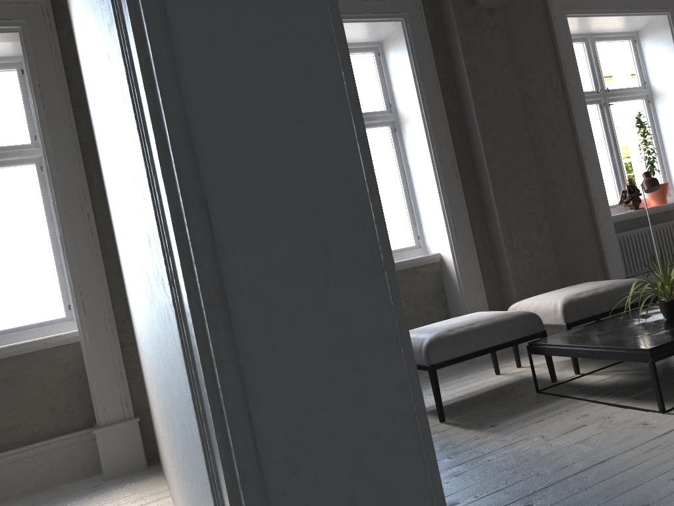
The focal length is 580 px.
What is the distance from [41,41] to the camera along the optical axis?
11.7ft

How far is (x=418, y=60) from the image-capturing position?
463 centimetres

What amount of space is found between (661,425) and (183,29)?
2542 millimetres

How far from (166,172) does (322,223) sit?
166 millimetres

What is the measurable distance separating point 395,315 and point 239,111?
10.4 inches

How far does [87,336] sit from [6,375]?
554 millimetres

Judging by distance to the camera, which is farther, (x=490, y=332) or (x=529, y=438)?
(x=490, y=332)

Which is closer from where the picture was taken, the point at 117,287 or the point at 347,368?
the point at 347,368

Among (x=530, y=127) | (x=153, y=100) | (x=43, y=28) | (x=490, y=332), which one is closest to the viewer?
(x=153, y=100)

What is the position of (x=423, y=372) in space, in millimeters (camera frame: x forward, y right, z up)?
(4591, 483, -941)

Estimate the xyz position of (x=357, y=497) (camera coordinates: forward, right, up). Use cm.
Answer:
(58, -1, -24)

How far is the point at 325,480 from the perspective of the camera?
573 millimetres

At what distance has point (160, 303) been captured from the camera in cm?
127

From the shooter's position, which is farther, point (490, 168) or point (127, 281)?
point (490, 168)

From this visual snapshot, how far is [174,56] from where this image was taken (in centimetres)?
58

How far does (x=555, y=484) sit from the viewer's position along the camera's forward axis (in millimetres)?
2112

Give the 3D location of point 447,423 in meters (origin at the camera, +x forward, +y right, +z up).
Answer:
(3.13, 0.46, -0.92)

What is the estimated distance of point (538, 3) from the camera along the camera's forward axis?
5.23m

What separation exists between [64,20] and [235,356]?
388 cm

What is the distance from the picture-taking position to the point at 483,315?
3576 mm

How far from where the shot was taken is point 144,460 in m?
3.52

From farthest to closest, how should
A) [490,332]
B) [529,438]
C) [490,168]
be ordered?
[490,168]
[490,332]
[529,438]

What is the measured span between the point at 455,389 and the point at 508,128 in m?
2.15
